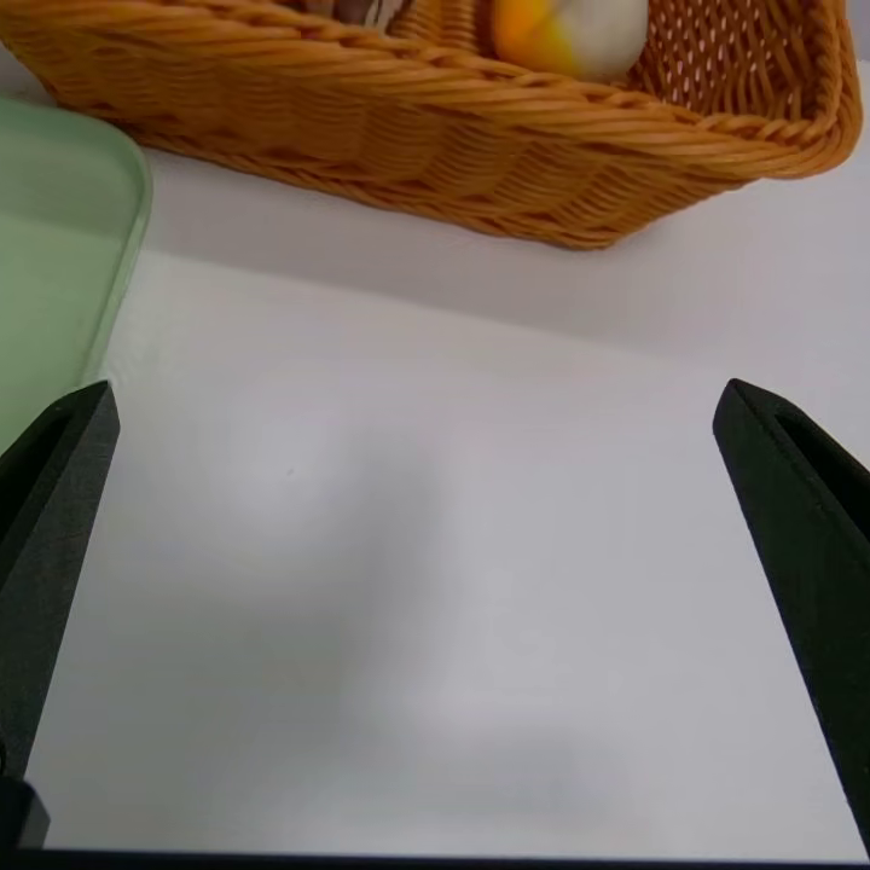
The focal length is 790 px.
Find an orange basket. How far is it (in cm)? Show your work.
Pixel: (395, 122)
Edges: (116, 124), (860, 124)
Size in the image = 860 − 116 = 744 px
Real size ≈ 24.2 cm
Depth = focal length × real size ÷ size in the image = 790 × 24.2 ÷ 744 = 25.7 cm
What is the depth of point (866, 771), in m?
0.082
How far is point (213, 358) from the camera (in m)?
0.262
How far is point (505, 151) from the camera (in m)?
0.246
